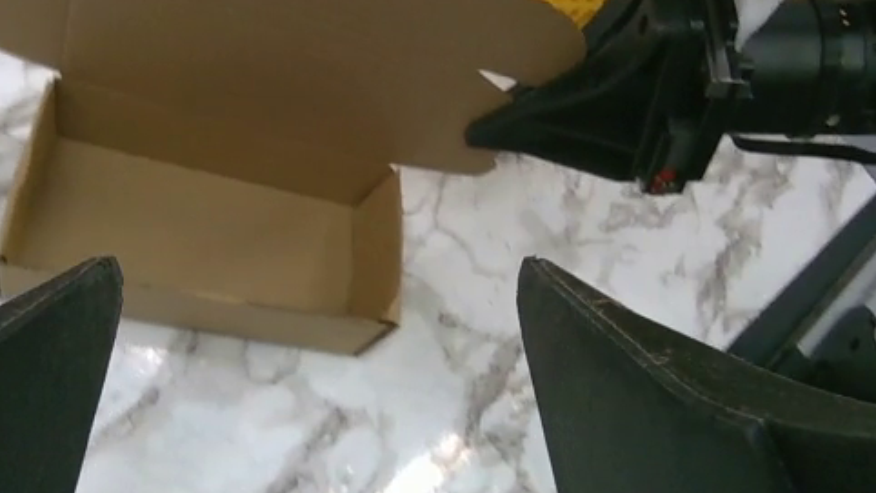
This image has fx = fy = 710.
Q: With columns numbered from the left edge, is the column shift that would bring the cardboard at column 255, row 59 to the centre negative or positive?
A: Positive.
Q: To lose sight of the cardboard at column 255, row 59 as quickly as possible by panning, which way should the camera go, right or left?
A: Right.
